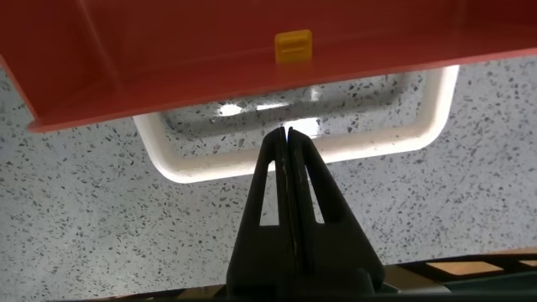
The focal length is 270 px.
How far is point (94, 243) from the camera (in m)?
0.208
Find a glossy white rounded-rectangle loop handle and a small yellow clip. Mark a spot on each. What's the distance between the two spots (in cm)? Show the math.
Glossy white rounded-rectangle loop handle: pixel (339, 148), depth ≈ 13.8 cm
Small yellow clip: pixel (293, 46), depth ≈ 10.9 cm
Gap across the image ≈ 4.9 cm
Depth gap = 13.8 − 10.9 = 2.9 cm
Distance = √(gap across the image² + depth gap²) = √(4.9² + 2.9²) = 5.7 cm
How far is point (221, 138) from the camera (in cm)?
17.2
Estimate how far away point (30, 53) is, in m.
0.095
